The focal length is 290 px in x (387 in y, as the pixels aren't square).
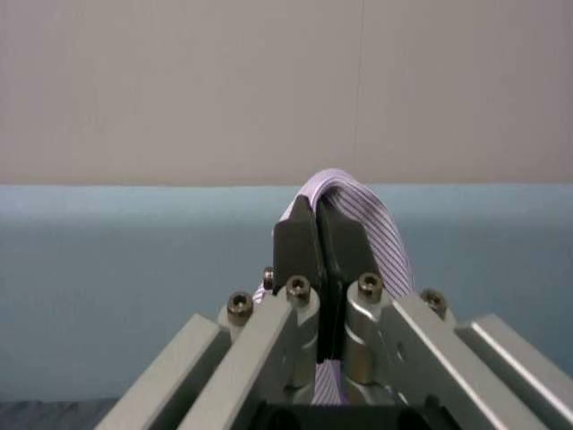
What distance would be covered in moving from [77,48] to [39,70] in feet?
0.292

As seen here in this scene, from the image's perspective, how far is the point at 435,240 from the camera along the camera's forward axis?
59.3cm

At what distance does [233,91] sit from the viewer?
630mm

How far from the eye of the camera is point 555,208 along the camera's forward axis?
0.571 meters

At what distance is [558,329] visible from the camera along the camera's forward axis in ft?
2.122

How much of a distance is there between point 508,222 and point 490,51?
27.2cm

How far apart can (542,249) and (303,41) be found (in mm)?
582

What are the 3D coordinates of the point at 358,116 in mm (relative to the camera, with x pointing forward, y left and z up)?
(653, -168, 168)

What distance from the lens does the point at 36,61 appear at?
1.943 feet

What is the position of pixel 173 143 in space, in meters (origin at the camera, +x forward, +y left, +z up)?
(0.661, 0.252, 0.124)

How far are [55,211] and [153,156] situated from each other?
208 millimetres

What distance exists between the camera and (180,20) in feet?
1.907

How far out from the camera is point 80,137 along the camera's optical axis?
644mm

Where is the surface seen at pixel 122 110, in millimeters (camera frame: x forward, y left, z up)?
(632, 353, 174)

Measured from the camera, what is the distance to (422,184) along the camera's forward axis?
0.698 metres

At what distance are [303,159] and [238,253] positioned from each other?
22.6 cm

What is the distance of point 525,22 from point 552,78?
0.116 meters

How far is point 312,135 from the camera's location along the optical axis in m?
0.665
